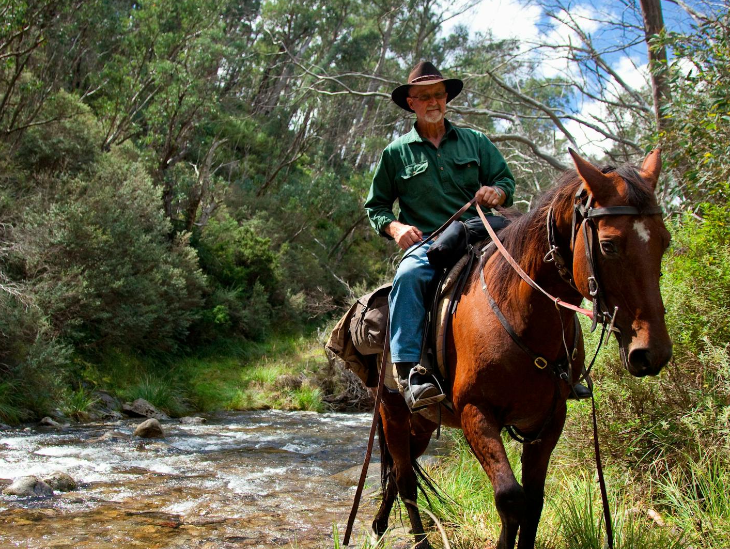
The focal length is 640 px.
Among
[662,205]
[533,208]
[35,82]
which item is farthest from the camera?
[35,82]

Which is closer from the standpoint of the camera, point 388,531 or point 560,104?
point 388,531

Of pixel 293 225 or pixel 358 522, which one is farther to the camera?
pixel 293 225

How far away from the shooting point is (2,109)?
17.3m

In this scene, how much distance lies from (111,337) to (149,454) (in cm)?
814

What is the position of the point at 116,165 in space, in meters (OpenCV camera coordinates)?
(-7.33, -3.20, 18.96)

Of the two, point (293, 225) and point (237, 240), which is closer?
point (237, 240)

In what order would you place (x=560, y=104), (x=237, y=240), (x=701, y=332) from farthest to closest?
(x=237, y=240) > (x=560, y=104) > (x=701, y=332)

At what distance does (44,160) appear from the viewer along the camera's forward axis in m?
19.0

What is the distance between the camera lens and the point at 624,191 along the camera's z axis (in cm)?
283

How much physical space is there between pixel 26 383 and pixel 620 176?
40.2 feet

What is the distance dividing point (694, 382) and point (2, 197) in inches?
557

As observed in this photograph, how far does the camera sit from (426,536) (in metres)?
4.34

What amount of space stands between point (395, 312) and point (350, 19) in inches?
1246

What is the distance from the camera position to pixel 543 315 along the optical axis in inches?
128

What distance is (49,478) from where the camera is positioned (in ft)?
22.0

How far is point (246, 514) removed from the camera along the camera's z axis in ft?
19.2

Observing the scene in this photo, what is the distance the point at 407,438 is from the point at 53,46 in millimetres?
22458

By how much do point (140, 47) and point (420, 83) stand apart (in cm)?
1991

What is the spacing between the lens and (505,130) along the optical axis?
20392 mm

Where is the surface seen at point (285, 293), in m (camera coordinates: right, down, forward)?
(-3.22, 0.79, 26.02)

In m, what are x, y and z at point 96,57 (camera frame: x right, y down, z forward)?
(-10.67, -8.60, 25.70)

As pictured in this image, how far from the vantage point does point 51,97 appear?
19.5m
